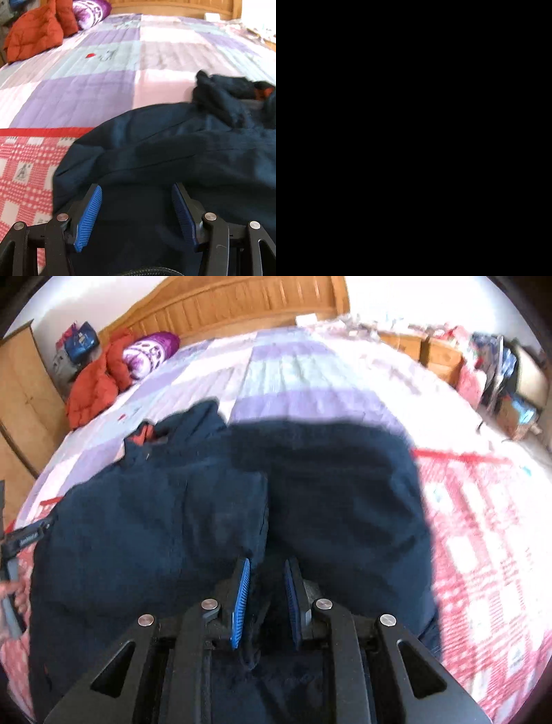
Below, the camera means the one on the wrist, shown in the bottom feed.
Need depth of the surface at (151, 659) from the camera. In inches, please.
2.0 inches

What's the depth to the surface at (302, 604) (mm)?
76 millimeters

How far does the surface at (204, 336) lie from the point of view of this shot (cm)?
118.0 centimeters

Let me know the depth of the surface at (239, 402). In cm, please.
42.2 centimeters

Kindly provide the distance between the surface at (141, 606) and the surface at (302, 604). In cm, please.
10.0 centimeters

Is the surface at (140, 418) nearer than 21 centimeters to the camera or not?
no

